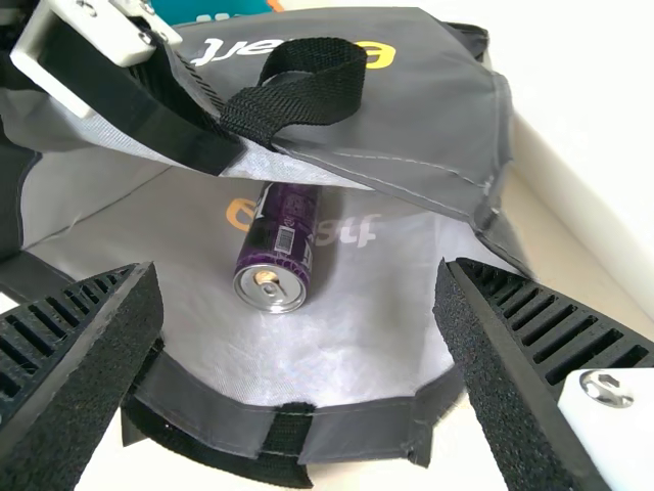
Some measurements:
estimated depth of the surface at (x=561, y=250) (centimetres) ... 37
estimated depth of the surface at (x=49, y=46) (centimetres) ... 16
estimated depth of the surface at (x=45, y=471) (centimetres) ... 6
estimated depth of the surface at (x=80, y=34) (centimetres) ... 16
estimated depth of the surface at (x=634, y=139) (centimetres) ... 29
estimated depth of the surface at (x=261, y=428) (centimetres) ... 29
